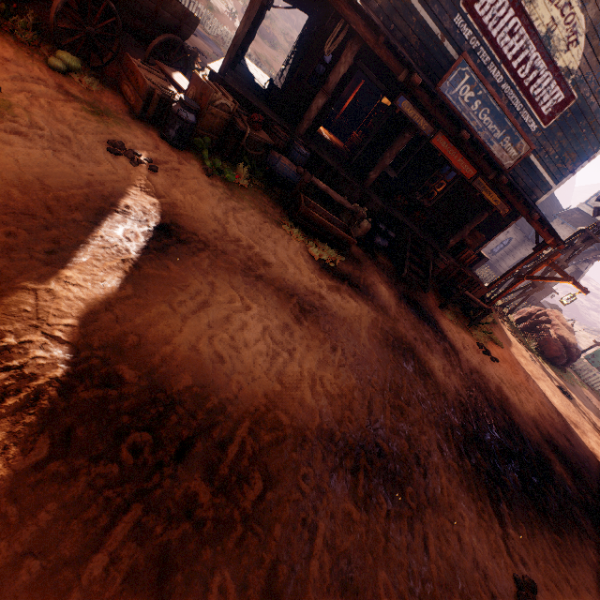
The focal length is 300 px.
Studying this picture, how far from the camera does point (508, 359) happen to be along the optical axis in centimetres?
1062

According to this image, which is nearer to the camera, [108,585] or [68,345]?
[108,585]

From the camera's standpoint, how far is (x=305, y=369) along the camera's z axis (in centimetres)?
348

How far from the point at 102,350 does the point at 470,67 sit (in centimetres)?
943

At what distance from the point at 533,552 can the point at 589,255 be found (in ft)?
115

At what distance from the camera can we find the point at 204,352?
2.78m

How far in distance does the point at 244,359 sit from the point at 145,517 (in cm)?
148

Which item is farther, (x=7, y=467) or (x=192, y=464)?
(x=192, y=464)

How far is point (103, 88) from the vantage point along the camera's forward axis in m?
5.11

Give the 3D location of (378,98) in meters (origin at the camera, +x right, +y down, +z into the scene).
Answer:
(4.03, -10.35, 15.44)

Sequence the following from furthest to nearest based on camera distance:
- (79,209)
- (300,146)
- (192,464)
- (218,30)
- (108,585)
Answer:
(218,30) → (300,146) → (79,209) → (192,464) → (108,585)

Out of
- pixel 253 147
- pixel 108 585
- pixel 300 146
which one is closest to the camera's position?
pixel 108 585

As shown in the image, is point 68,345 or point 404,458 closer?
point 68,345

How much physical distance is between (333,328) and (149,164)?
12.0 ft

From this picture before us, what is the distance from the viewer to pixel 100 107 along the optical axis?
183 inches

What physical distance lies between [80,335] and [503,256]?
39319 mm

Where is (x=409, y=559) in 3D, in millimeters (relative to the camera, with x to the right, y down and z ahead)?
(970, 2302, 2664)

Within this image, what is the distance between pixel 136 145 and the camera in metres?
4.54

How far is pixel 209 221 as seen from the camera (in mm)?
4371

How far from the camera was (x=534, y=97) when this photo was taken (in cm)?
941

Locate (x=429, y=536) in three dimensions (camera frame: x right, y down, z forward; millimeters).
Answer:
(1287, 2346, 2973)

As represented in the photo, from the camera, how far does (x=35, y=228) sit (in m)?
2.57

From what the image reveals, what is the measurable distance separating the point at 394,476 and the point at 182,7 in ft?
28.6
